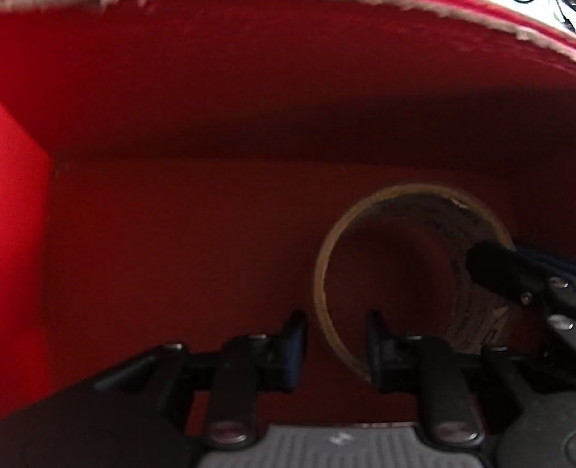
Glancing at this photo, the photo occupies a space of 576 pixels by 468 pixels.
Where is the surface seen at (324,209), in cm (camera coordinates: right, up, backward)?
(1.9, 1.3, -20.8)

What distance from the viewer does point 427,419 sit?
0.200ft

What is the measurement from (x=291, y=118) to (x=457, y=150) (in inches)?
3.81

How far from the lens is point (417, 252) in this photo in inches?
8.08

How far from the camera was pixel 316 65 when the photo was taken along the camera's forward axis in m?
0.120

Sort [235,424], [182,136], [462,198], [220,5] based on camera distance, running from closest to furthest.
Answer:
[235,424] < [220,5] < [462,198] < [182,136]

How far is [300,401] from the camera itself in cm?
18.8

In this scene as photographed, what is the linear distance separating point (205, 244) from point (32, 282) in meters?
0.096

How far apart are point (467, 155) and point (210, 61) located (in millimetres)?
153

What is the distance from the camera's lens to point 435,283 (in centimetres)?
20.3

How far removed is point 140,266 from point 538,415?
0.593ft

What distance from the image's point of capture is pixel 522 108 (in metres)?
0.142

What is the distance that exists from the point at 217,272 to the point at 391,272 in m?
0.093

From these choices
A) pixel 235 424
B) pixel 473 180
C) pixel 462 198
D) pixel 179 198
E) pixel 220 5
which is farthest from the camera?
pixel 473 180

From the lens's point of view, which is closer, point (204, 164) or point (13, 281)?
point (13, 281)

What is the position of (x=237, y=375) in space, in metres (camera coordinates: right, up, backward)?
(-0.012, -0.032, -0.083)

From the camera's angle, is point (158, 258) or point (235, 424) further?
point (158, 258)

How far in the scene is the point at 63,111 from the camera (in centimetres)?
13.8

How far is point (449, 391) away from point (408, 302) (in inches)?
5.44

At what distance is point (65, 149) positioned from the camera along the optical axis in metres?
0.176

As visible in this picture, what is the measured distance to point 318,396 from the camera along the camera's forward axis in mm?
190

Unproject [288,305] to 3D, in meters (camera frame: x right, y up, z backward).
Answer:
(0.000, -0.036, -0.196)

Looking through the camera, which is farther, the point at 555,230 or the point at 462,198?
the point at 555,230
